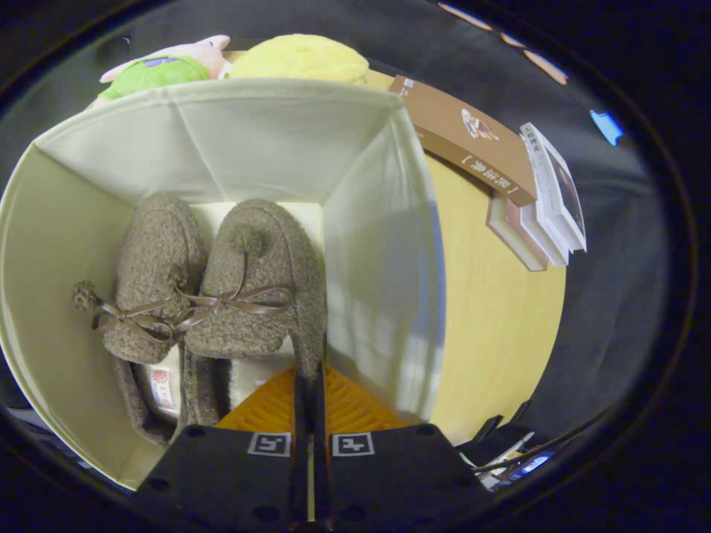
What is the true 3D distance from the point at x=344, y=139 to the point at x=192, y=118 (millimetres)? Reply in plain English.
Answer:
About 85 millimeters, straight-line.
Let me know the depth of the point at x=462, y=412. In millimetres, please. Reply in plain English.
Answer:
Somewhere near 289 millimeters.
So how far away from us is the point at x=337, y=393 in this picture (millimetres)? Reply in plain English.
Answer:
That's 105 millimeters.
